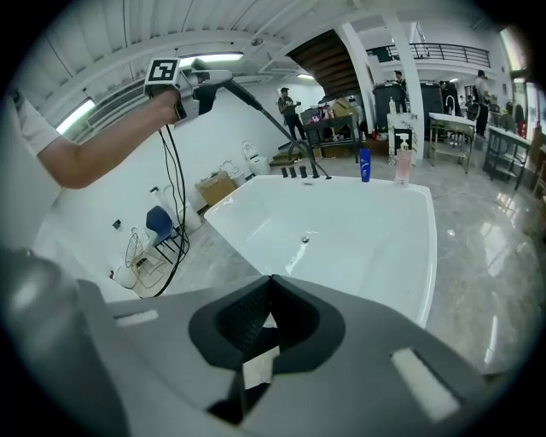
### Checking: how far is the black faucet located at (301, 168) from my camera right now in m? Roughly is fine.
The depth is 0.9 metres.

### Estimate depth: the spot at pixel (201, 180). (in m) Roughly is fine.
I'd say 2.7 metres.

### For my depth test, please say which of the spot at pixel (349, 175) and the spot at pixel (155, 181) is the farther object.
The spot at pixel (155, 181) is the farther one.

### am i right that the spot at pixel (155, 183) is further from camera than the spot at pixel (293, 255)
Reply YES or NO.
YES

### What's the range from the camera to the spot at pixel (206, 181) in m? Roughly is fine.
Somewhere near 2.4 metres.

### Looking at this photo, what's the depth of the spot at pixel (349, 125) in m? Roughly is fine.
2.2 metres.

